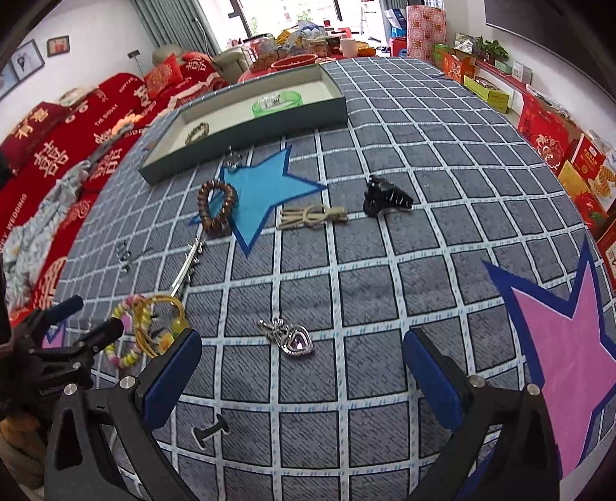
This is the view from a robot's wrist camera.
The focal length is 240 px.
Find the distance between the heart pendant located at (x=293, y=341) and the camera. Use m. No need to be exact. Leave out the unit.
0.13
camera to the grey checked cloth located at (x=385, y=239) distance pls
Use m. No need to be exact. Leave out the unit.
0.16
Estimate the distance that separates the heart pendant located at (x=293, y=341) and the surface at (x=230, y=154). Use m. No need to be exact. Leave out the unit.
0.22
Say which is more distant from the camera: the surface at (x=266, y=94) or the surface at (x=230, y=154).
surface at (x=266, y=94)
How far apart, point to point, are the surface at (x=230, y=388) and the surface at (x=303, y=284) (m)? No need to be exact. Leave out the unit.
0.08
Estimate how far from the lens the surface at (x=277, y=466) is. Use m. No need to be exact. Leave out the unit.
0.09
